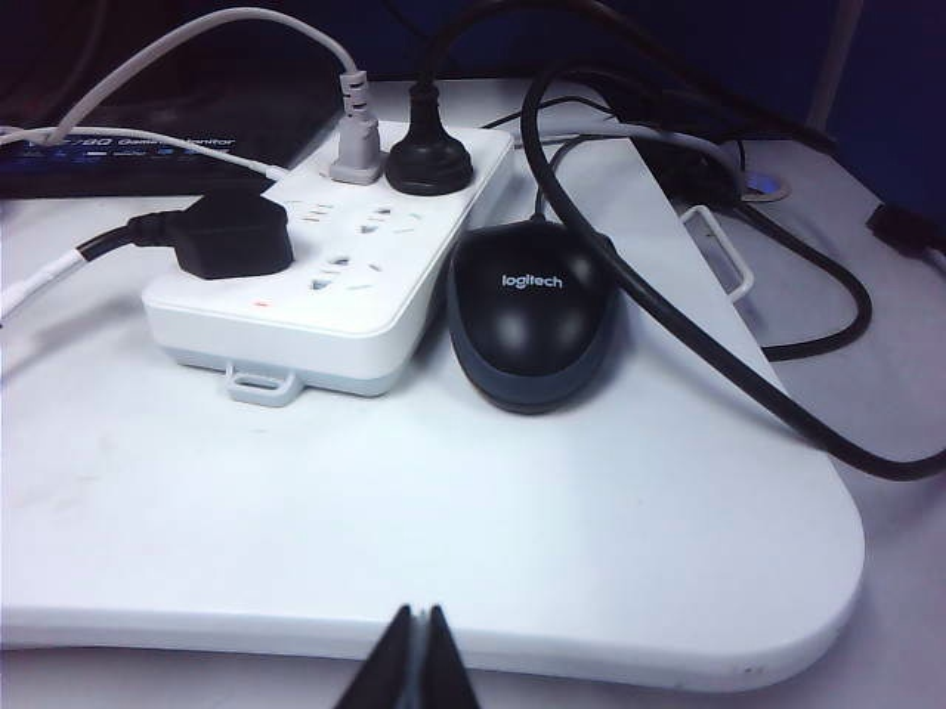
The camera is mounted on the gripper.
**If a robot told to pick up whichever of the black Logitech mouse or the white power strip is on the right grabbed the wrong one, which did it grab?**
the white power strip

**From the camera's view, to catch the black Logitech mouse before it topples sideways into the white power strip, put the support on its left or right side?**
left

